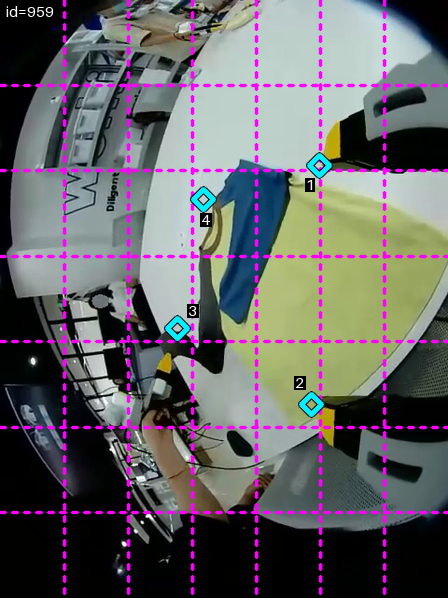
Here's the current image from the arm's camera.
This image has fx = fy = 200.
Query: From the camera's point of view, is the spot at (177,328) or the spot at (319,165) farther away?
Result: the spot at (177,328)
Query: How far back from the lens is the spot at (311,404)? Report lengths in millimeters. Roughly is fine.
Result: 263 mm
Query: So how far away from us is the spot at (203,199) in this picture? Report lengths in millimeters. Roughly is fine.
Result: 471 mm
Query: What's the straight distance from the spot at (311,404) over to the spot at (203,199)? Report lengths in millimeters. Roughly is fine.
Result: 510 mm
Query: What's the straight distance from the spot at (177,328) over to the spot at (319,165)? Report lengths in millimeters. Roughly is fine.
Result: 655 mm
